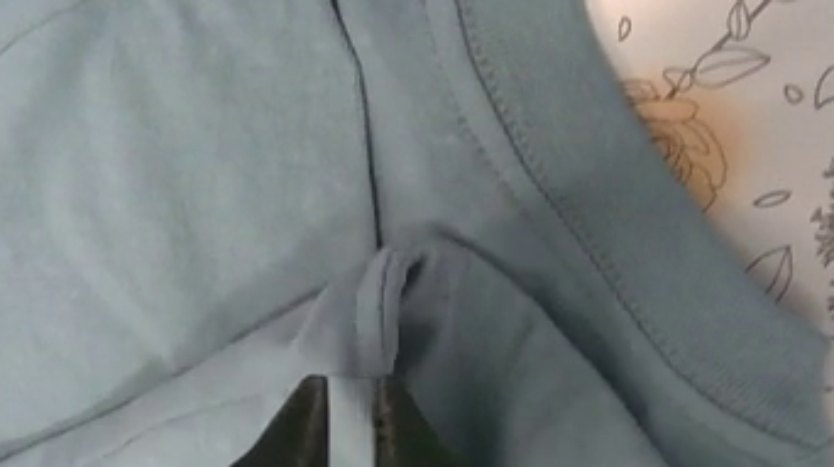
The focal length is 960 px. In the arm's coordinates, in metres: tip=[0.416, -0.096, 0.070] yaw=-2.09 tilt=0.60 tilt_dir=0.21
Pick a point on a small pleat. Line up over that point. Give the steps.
Small pleat: pixel (377, 316)
Where the gripper would land: (444, 286)
Gap right in the picture ≈ -0.009 m
Gap up in the picture ≈ -0.003 m
Picture right, in the arm's axes = (cos(yaw), sin(yaw)) = (cos(-2.09), sin(-2.09)) = (-0.496, -0.868)
Picture up, in the arm's axes = (-sin(yaw), cos(yaw)) = (0.868, -0.496)
Move = gap right · picture right + gap up · picture up = -0.009 · (-0.496, -0.868) + (-0.003) · (0.868, -0.496) = (0.002, 0.009) m
New position = tip + move = (0.416, -0.096) + (0.002, 0.009) = (0.418, -0.087) m
Distance to move = √(0.002² + 0.009²) = 0.009 m
Already lined up (within 0.02 m)? 0.009 < 0.02, so yes
